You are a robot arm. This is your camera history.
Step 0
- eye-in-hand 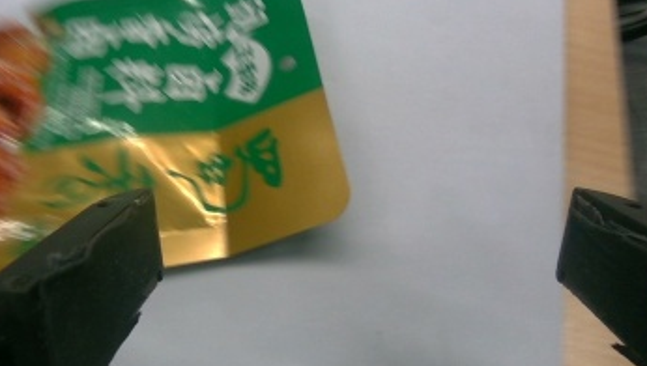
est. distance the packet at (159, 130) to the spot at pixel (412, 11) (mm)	157
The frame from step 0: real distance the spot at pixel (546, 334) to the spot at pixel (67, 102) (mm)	223
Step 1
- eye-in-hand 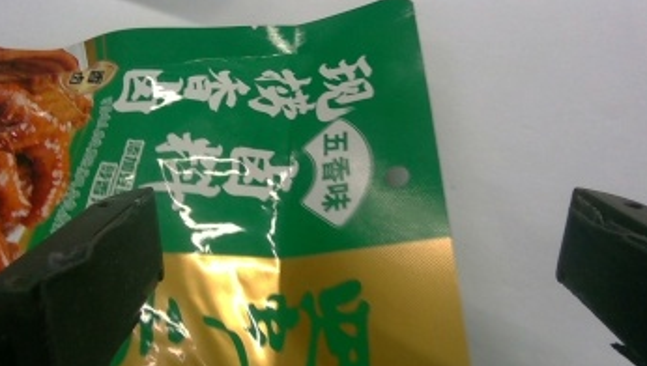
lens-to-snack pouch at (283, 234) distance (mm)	132
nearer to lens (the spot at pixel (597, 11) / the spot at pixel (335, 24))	spot at pixel (335, 24)
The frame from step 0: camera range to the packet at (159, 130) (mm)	180
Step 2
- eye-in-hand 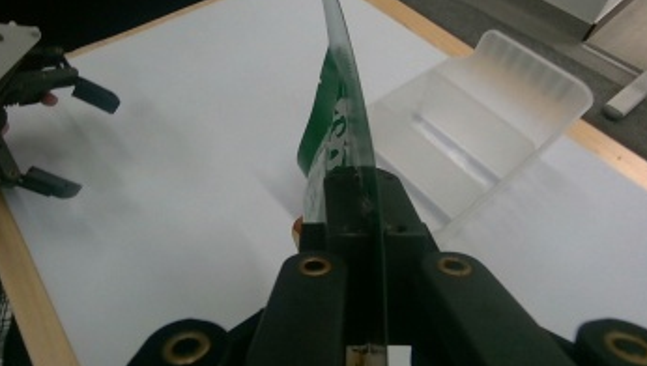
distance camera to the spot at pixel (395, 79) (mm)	492
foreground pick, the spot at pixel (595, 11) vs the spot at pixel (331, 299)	spot at pixel (331, 299)
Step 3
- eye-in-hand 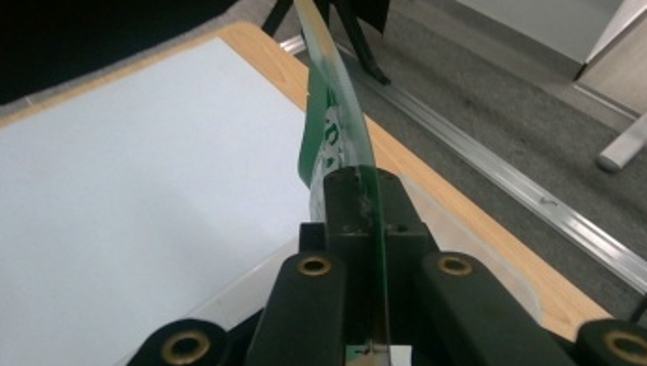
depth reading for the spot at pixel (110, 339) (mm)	298
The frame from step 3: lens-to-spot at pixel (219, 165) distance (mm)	393
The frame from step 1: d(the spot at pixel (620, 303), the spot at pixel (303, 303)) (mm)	77
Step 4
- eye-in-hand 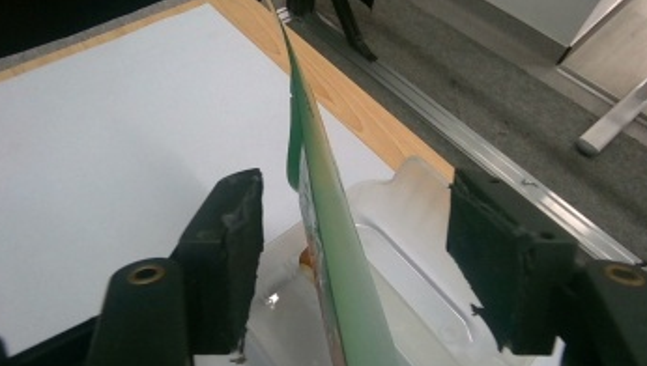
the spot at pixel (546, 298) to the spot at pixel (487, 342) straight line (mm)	241
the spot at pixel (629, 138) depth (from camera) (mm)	1300
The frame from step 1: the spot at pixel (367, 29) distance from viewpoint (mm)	160
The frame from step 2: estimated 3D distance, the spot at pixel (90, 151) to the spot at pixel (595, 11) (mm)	1782
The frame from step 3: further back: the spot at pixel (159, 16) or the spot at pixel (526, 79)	spot at pixel (526, 79)
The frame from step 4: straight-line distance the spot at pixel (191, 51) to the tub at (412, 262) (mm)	312
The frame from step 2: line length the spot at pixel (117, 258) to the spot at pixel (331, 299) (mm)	349
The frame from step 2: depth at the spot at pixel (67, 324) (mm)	325
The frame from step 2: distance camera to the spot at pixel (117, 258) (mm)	357
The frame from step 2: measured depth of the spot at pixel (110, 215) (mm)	380
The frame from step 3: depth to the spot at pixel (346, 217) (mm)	88
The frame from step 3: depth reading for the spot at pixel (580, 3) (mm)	1325
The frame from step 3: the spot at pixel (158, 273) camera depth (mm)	328
